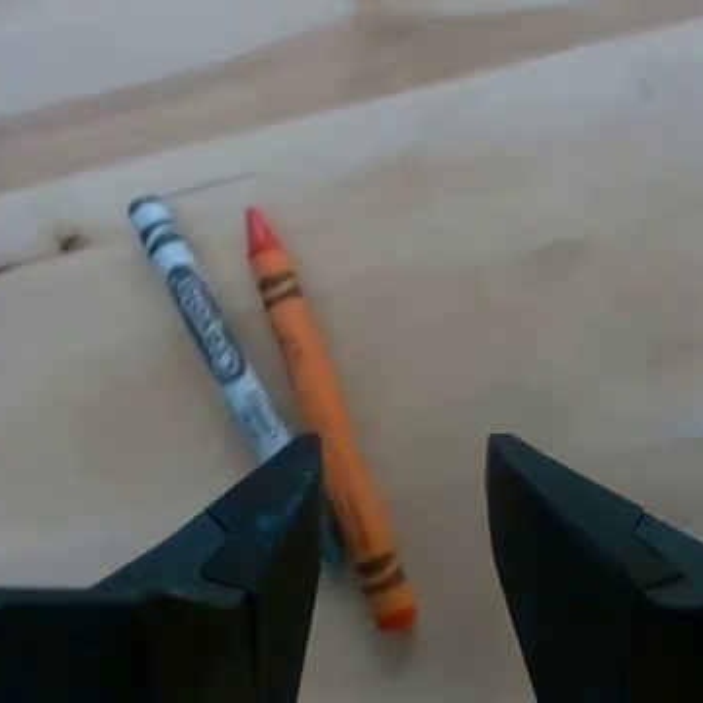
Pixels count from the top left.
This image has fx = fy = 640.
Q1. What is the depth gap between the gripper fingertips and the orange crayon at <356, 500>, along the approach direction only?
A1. around 0.3 in

